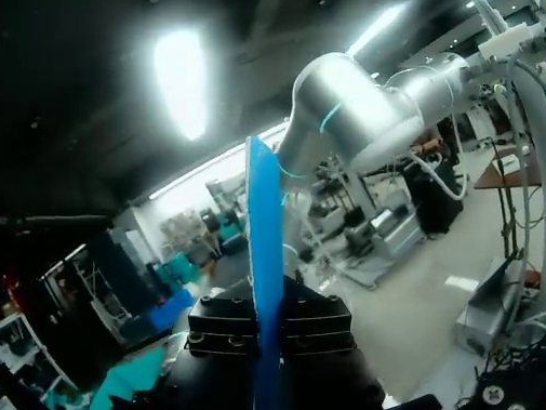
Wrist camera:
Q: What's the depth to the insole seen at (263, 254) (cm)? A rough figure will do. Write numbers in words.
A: nine centimetres
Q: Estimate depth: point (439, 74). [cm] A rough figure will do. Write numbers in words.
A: twenty-nine centimetres
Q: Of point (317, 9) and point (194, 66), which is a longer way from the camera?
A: point (317, 9)
